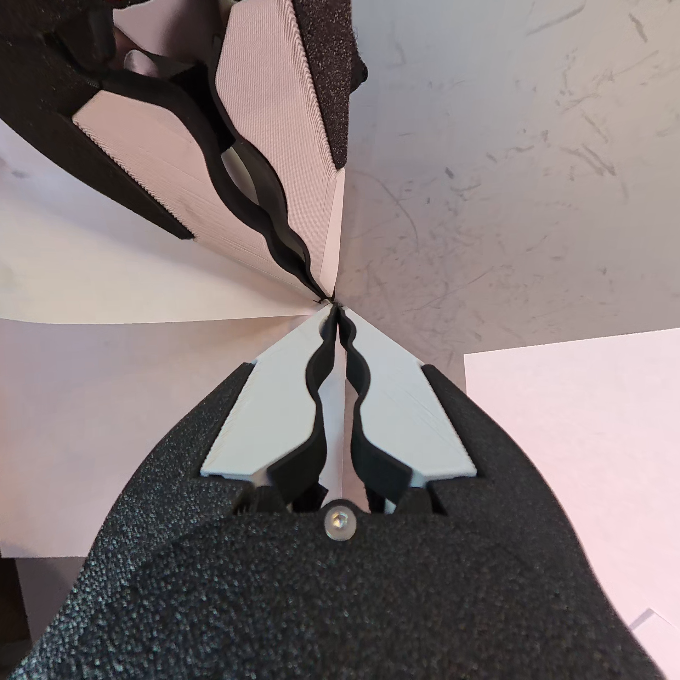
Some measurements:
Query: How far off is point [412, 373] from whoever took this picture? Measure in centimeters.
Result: 9.3 centimeters.
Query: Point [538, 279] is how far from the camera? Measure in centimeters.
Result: 14.9 centimeters.
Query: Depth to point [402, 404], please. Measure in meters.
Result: 0.081 meters.
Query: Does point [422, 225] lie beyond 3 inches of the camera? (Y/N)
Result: Y.
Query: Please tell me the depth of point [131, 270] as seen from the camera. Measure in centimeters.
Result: 15.2 centimeters.
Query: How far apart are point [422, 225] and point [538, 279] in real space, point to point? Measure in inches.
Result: 2.7 inches.
